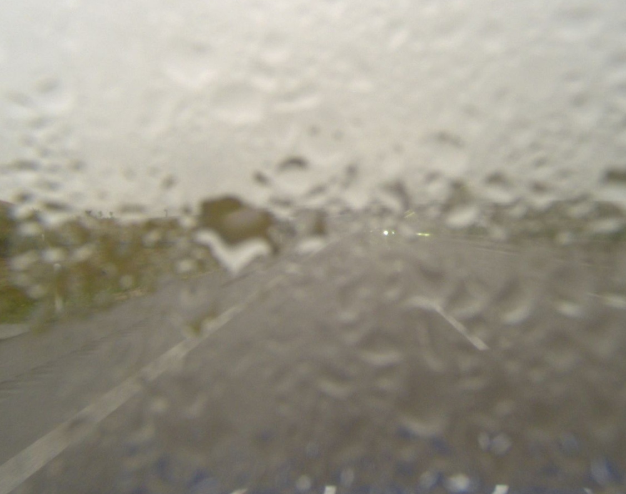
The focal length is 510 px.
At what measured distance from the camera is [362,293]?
12568 millimetres

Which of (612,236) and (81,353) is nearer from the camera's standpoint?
(81,353)

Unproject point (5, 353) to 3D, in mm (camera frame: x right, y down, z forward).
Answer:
(-4411, 1517, 7531)

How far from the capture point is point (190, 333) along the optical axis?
847 centimetres

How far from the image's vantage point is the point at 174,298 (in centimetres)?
1283

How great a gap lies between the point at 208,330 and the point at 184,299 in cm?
411

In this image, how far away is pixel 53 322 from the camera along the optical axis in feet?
33.6

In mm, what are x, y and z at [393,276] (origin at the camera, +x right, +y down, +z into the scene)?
(2702, 952, 16630)

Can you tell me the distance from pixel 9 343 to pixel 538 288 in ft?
36.9

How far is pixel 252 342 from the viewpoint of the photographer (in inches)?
298

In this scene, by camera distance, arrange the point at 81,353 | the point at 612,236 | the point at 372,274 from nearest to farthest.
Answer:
1. the point at 81,353
2. the point at 372,274
3. the point at 612,236

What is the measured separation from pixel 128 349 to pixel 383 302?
5.61m

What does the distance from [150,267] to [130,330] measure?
16.5m

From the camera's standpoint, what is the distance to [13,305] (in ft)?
46.6

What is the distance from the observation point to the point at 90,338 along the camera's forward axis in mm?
8335

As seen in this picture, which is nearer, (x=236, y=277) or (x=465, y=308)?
(x=465, y=308)

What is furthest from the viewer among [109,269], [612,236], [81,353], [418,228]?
[418,228]

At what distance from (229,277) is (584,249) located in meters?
14.9

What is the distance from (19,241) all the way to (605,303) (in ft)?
108

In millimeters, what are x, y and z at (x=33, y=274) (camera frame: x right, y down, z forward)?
(-10303, 972, 19199)

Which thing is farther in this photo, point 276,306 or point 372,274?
point 372,274

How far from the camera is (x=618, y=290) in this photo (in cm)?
1191

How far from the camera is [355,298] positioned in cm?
1168
